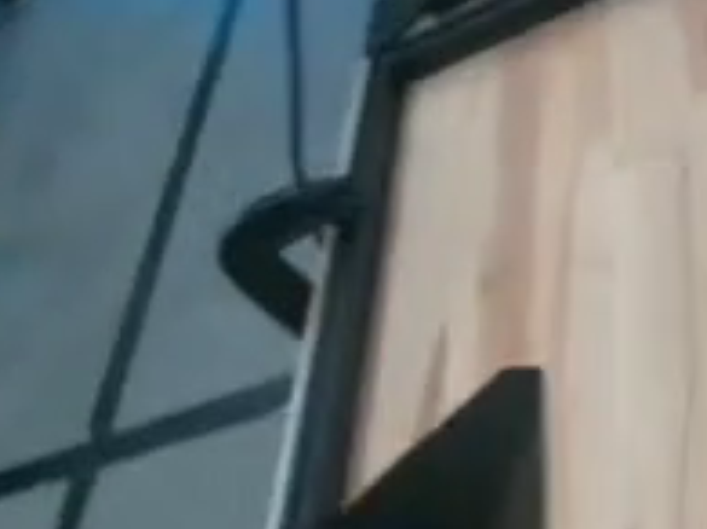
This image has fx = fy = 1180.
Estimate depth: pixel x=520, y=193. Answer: I'd estimate 0.59 m.
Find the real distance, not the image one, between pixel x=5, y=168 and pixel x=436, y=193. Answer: I'd say 3.05 m.
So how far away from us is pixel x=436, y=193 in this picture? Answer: Pixel x=436, y=193 sits about 0.63 m away.
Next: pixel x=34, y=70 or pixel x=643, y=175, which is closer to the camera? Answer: Pixel x=643, y=175 is closest.
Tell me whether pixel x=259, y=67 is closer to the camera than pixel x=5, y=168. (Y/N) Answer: Y
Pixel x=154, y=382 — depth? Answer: 2.39 m from the camera.
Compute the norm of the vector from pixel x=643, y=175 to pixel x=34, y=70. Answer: Best guess: 3.53 m.
